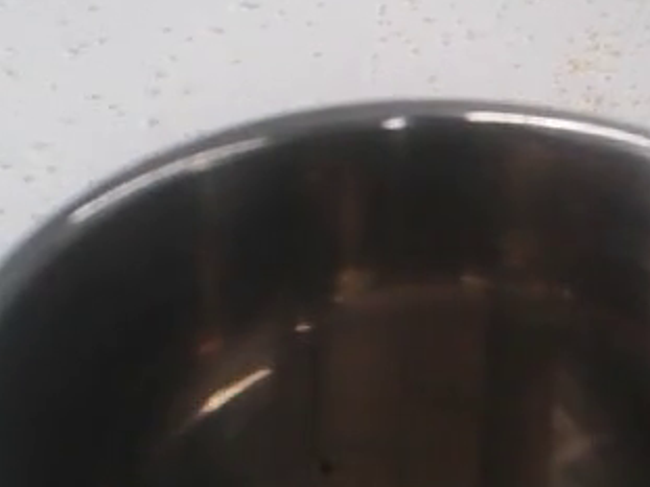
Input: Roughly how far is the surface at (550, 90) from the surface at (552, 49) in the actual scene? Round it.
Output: 2 centimetres.
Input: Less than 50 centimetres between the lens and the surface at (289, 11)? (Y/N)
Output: Y.
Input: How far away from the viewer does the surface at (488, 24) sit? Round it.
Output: 33 centimetres.
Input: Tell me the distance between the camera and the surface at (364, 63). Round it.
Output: 32 centimetres.
